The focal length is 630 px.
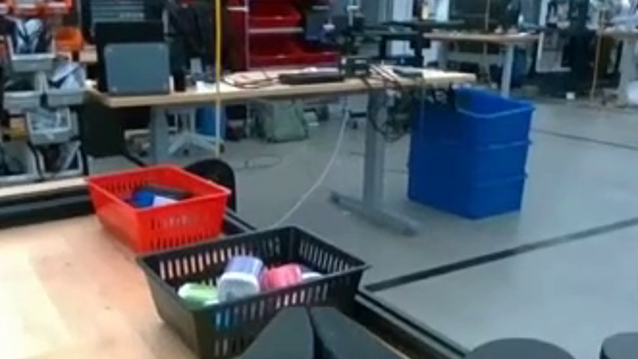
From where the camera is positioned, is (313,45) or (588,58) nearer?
(313,45)

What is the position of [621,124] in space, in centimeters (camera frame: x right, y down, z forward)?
(211.5, -37.6, 472.5)

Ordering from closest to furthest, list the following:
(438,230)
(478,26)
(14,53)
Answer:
(14,53), (438,230), (478,26)

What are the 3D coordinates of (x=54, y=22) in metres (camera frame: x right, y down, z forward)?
(-0.873, -0.519, 2.022)

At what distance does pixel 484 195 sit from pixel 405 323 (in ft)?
8.736

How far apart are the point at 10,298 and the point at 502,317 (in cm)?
191.5

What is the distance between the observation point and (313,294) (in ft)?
1.531

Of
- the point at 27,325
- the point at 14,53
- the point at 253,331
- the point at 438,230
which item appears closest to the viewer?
the point at 253,331

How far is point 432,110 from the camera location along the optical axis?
10.086 ft

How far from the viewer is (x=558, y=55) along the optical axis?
5.063 metres

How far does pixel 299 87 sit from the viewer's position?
2436mm

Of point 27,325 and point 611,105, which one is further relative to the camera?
point 611,105

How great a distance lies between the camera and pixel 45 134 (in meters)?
2.050

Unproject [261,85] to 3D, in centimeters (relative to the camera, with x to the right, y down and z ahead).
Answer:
(-22.7, -35.3, 241.3)

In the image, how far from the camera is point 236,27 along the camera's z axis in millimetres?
4169

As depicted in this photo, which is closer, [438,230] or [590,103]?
[438,230]

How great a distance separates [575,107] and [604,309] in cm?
342.9

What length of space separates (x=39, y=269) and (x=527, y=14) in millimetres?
4891

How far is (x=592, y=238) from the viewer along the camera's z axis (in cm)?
289.4

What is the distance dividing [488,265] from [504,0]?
2.872 meters

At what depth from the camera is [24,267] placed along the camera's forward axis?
579 millimetres

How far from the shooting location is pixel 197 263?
50.5 centimetres

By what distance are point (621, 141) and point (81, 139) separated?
3510 millimetres
